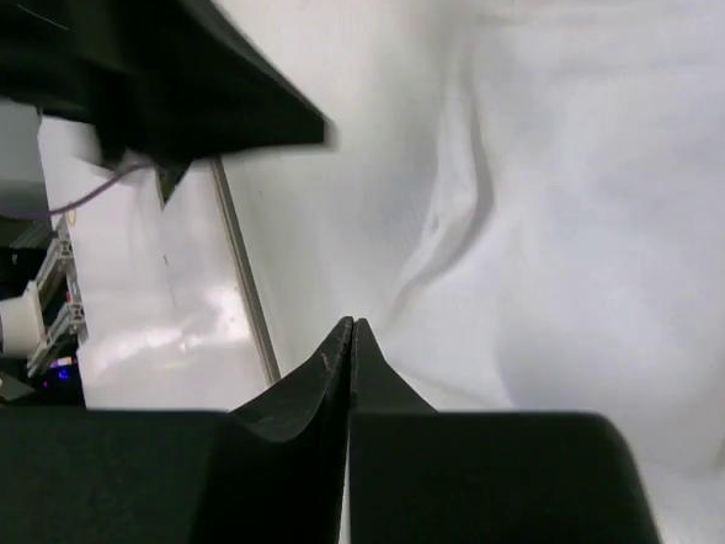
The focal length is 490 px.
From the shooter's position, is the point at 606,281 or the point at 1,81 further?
the point at 606,281

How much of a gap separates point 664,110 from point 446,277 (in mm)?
136

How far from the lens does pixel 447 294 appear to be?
0.28 metres

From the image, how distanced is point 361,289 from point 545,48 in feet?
0.61

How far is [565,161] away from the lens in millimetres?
229

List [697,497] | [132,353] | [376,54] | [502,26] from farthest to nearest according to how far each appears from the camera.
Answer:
[132,353] > [376,54] > [502,26] > [697,497]

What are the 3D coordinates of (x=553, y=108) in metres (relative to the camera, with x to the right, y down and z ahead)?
(0.093, -0.079, 0.231)

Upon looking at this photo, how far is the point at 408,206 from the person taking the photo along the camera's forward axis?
301mm

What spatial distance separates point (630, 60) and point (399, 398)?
7.81 inches

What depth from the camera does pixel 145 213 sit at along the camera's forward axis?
0.60 metres

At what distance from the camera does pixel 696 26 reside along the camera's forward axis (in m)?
0.19

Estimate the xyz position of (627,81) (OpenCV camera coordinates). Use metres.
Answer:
(0.116, -0.084, 0.207)

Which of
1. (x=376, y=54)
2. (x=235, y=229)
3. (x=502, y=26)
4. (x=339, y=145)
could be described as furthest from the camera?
(x=235, y=229)

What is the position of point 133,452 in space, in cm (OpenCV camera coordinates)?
(-1.5, 1.2, 3.3)

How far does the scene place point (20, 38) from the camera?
0.17 meters

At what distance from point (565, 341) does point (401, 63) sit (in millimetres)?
190

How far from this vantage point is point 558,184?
0.23 m

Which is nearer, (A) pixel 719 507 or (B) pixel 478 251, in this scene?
(A) pixel 719 507

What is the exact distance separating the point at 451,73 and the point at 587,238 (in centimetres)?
12.1

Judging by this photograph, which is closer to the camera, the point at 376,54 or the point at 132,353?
the point at 376,54

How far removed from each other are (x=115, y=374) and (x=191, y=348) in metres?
0.28

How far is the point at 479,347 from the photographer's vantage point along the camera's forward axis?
27.2 cm

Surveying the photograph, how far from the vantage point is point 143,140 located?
198mm
